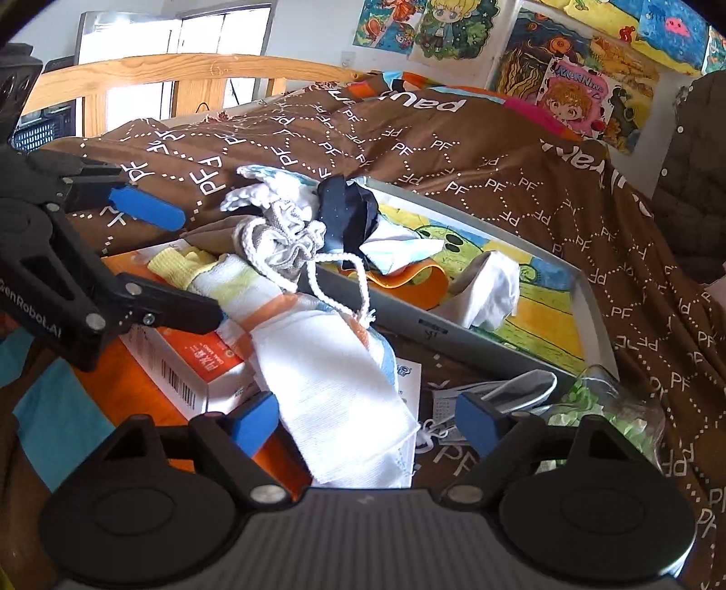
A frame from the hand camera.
Question: Does the yellow-cuffed striped sock at [237, 284] appear closer to the camera than the shallow grey tray at [453, 336] in this picture?
Answer: yes

Question: Which of the white knitted cloth at [263, 191] and the grey face mask at [512, 390] is at the greater distance from the camera?
Answer: white knitted cloth

Question: Give me the range from the camera to the grey cloth at [490, 285]. Report lengths in millimeters.
Answer: 282

Question: Need the farther of the beige drawstring pouch at [282, 236] and the dark navy cloth at [349, 213] from the camera.
Answer: dark navy cloth

Question: Tell me the distance from the viewpoint to the point at [472, 419]. Report lengths in millimeters.
Answer: 107

Question: Of the point at [541, 56] and the point at [422, 534], which is a longer way from the camera?
Answer: point at [541, 56]

Question: Range to the point at [201, 59] (millimeters)?
Answer: 425

Question: From the camera, how far is the point at [377, 260] (millimeters)?
Answer: 272

